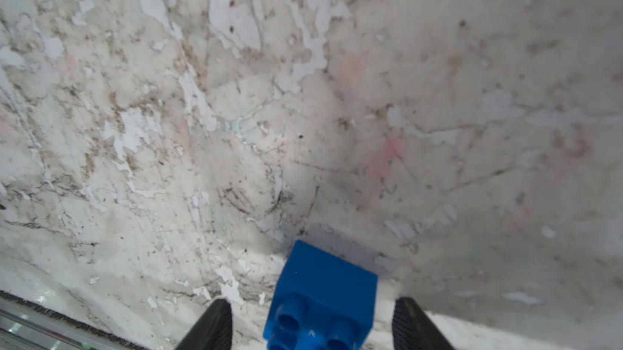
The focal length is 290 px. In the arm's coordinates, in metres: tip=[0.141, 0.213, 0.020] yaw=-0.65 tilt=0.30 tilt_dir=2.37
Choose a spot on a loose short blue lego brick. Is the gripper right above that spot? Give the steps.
Loose short blue lego brick: pixel (320, 310)
Where the gripper would land: (306, 318)
Gap right in the image ≈ 0.005 m
Gap up in the image ≈ 0.008 m
Image right, in the arm's axes = (cos(yaw), sin(yaw)) = (cos(-0.65), sin(-0.65)) = (0.796, -0.605)
Image up, in the arm's axes = (-sin(yaw), cos(yaw)) = (0.605, 0.796)
Move = gap right × image right + gap up × image up = 0.005 × (0.796, -0.605) + 0.008 × (0.605, 0.796) = (0.009, 0.003) m
Target = tip + move = (0.141, 0.213) + (0.009, 0.003) = (0.150, 0.216) m
Distance to move = √(0.009² + 0.003²) = 0.009 m
Lined up (within 0.02 m)? 0.009 < 0.02, so yes
